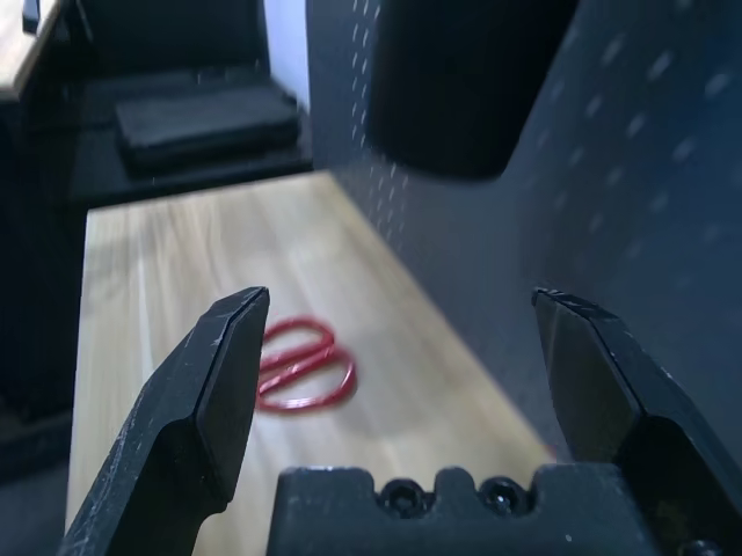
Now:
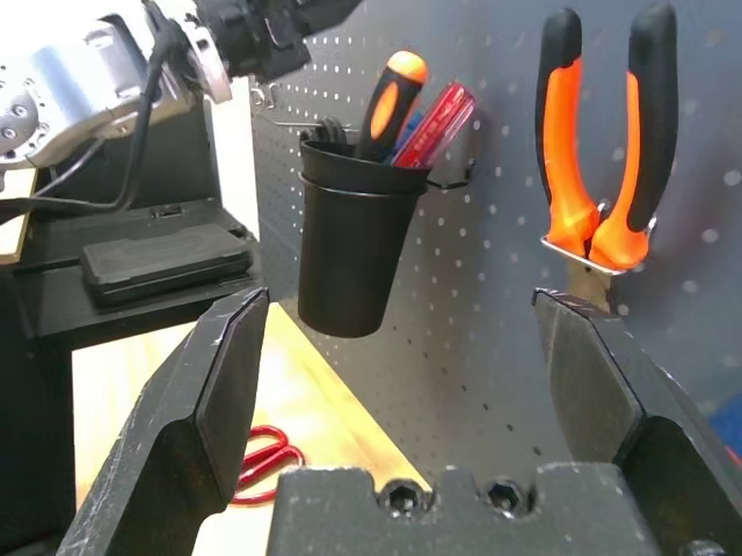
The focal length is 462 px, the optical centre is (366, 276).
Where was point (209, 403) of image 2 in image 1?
on the gripper
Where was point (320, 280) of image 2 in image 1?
[406, 70]
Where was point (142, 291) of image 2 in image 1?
[178, 158]
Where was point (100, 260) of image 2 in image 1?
[133, 120]
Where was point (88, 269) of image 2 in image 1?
[120, 129]
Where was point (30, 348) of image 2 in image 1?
[49, 209]
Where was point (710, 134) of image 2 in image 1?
out of view
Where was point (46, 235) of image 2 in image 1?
[83, 97]
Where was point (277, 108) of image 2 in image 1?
out of view
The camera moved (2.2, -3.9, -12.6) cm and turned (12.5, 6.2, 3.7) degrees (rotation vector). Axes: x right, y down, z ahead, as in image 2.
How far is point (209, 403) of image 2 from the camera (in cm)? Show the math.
Match in image 1: it moves with the camera, so can't triangulate
Depth ≈ 8.1 cm
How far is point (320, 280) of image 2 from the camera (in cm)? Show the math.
Match in image 1: (406, 70)
Lens distortion: small
Without the rotation = (406, 70) rotated by (-12.5, -6.2, -3.7) degrees = (345, 182)
Shift in y = 182 − 280 = -98 px
Pixels from centre = 182 − 276 = -94 px
Depth = (focal length × move down − pixels from centre × move ahead) / shift = (462 × (-3.9) − (-94) × (-12.6)) / (-98) = (-1801.8 − 1184.4) / (-98) = -2986.2 / (-98) = 30.5 cm
